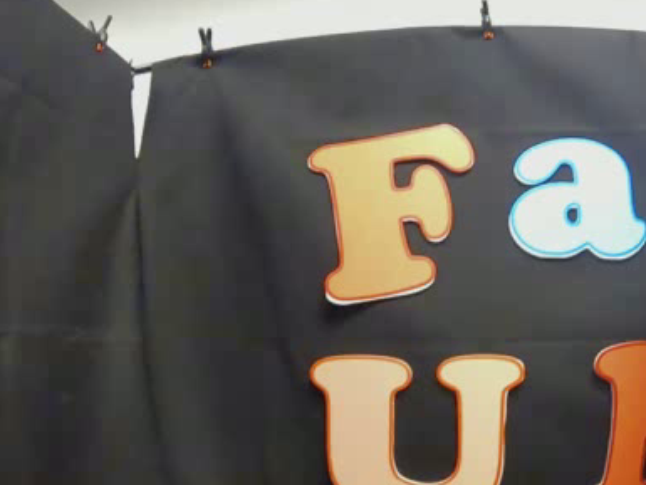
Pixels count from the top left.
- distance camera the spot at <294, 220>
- 37.2 in, roughly.
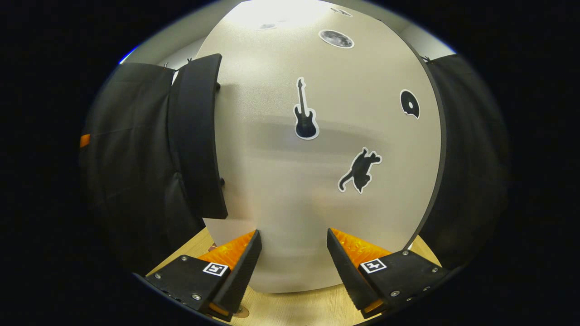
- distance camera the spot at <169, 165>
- 31.2 in, roughly.
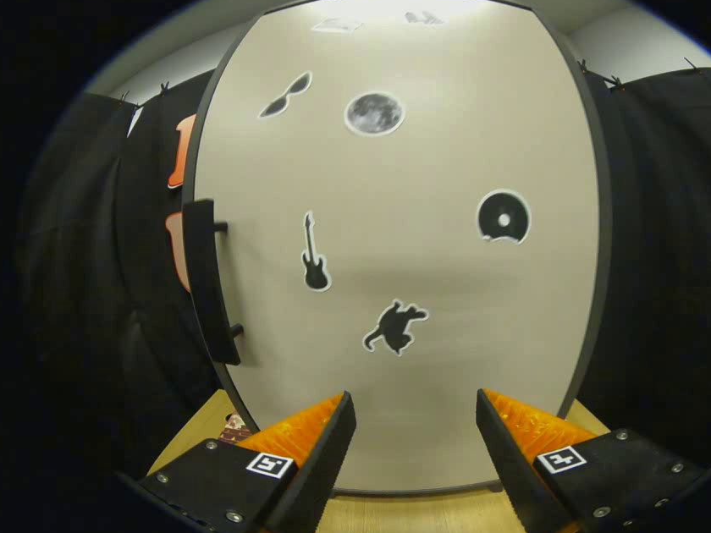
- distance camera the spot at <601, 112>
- 24.3 in, roughly.
